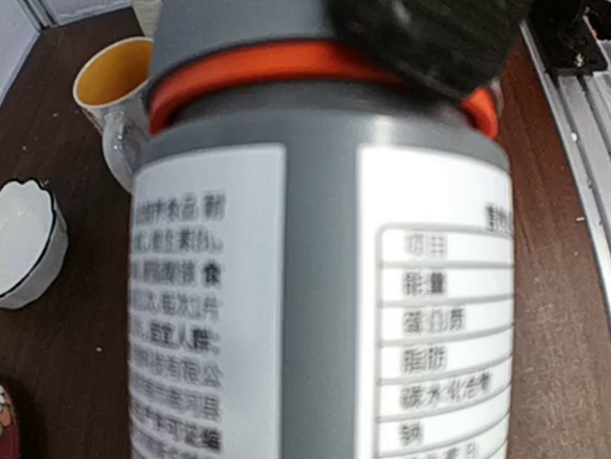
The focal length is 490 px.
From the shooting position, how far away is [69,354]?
396 mm

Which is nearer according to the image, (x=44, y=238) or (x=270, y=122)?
(x=270, y=122)

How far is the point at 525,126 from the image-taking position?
42.1 cm

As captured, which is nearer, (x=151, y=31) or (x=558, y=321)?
(x=558, y=321)

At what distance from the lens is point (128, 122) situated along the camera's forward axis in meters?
0.38

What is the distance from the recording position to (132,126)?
385mm

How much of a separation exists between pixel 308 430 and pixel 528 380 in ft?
1.07

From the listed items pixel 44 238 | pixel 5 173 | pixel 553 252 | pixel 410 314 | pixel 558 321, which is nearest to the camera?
pixel 410 314

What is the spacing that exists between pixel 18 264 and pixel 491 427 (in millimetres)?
502

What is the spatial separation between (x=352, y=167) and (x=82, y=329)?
16.71 inches

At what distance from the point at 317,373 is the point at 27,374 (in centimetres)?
44.8

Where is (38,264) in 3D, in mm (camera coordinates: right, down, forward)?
(-238, 34, 398)

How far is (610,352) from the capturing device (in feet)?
1.01

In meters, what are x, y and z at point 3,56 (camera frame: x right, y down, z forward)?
(-0.484, -0.269, 0.654)

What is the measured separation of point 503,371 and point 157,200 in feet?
0.15

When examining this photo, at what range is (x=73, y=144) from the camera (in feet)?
1.74

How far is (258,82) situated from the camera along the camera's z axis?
50 millimetres

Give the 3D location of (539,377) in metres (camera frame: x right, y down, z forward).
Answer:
(0.166, 0.107, 0.315)

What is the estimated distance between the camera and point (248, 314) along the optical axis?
0.05 metres

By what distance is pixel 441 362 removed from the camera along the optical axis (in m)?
0.05

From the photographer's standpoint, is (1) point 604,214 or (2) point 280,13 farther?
(1) point 604,214

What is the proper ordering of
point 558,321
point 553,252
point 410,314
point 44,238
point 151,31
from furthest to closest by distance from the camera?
point 151,31 > point 44,238 > point 553,252 > point 558,321 > point 410,314

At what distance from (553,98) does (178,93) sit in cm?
46.8
